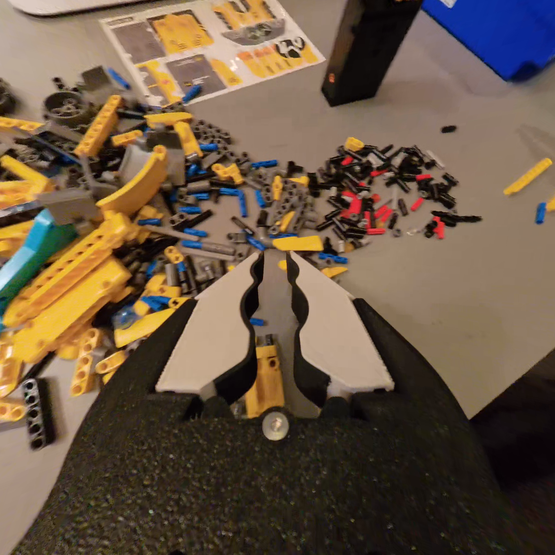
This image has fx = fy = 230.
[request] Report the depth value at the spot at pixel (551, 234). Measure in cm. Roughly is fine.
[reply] 23 cm
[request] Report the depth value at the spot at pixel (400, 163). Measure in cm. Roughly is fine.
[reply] 22 cm
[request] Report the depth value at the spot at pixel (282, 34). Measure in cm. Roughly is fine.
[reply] 26 cm
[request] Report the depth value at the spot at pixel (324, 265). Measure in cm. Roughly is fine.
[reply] 18 cm
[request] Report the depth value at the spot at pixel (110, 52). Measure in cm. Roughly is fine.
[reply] 22 cm
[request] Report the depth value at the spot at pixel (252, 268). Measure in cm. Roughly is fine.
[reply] 12 cm
